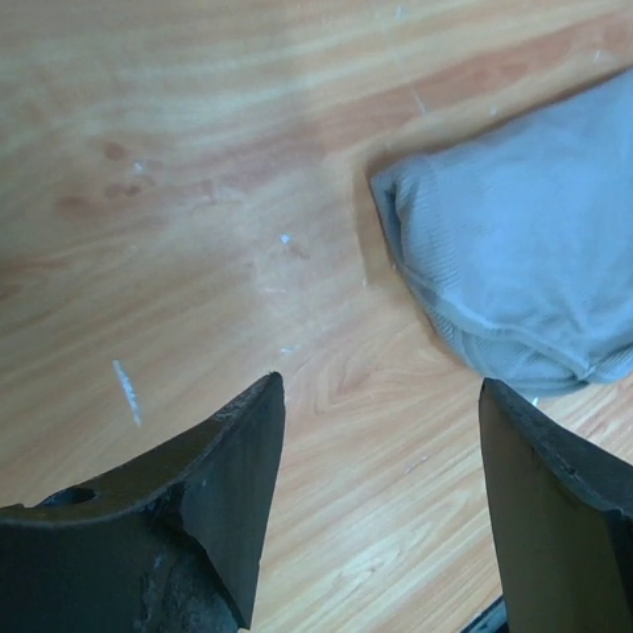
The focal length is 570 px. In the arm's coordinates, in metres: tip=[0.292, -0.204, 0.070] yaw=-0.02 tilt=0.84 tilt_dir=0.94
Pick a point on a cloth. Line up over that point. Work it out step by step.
Cloth: at (567, 224)
Where the gripper would land: (281, 333)
Offset right in the picture ~ 0.130 m
Offset up in the picture ~ 0.037 m
Picture right, in the arm's axes = (cos(yaw), sin(yaw)) = (cos(-0.02), sin(-0.02)) = (1.000, -0.020)
Picture up, in the arm's axes = (-sin(yaw), cos(yaw)) = (0.020, 1.000)
Move = offset right * picture right + offset up * picture up = 0.130 * (1.000, -0.020) + 0.037 * (0.020, 1.000) = (0.131, 0.034) m
Goal = tip + move = (0.292, -0.204) + (0.131, 0.034) = (0.423, -0.170) m
Length of the move = sqrt(0.131**2 + 0.034**2) = 0.135 m
Already lined up (within 0.02 m)? 0.135 >= 0.02, so no
